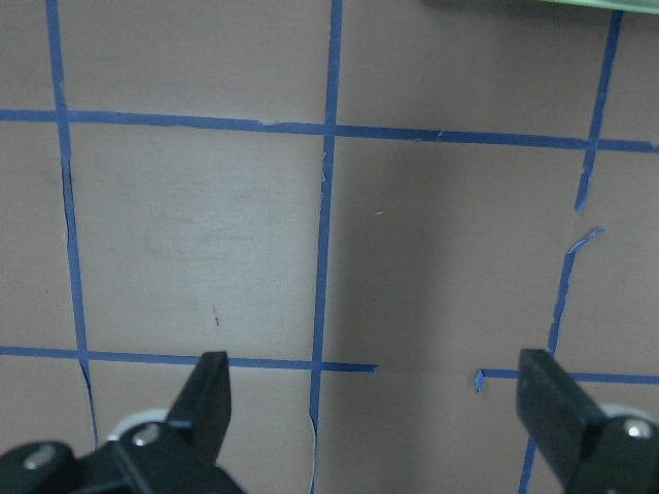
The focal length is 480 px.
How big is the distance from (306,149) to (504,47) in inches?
7.55

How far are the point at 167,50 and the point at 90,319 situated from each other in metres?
0.269

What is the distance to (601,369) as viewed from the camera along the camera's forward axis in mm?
499

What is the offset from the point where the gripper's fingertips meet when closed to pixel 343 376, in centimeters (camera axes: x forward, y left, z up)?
(33.9, 0.6, -9.7)

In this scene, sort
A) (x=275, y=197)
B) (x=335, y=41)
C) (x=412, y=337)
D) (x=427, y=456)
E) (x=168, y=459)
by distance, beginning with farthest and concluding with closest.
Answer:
1. (x=427, y=456)
2. (x=412, y=337)
3. (x=275, y=197)
4. (x=335, y=41)
5. (x=168, y=459)

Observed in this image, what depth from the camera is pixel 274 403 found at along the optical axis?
0.506 meters

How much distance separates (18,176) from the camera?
0.439 meters

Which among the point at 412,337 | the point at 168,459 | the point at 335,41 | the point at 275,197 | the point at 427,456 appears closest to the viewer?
the point at 168,459

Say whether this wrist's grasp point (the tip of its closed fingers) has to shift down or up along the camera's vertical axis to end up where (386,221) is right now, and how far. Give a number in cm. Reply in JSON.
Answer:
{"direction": "up", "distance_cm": 6.1}

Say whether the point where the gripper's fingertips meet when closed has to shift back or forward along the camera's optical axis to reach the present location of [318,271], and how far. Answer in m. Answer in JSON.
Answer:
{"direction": "forward", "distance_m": 0.307}

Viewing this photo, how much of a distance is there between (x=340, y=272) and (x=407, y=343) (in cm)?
10.2

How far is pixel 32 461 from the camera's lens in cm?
9.0

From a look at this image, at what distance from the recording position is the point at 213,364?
0.133 meters

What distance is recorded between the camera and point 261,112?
0.425 metres

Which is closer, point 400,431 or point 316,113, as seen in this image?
point 316,113

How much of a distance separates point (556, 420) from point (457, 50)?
1.203 feet

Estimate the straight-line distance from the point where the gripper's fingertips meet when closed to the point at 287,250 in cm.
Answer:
30.8

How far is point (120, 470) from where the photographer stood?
3.56 inches

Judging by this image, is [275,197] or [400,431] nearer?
[275,197]

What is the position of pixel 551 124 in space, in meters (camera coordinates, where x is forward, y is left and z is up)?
(0.431, -0.191, 0.109)

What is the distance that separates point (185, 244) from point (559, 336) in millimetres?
382

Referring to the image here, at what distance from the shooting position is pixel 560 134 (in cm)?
43.4

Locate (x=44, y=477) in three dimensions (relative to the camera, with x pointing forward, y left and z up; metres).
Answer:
(0.087, 0.053, -0.042)

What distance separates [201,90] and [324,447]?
383mm

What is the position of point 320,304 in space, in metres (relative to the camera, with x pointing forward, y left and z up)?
(0.476, 0.017, -0.058)

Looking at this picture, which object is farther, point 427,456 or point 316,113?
point 427,456

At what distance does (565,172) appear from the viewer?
44.3cm
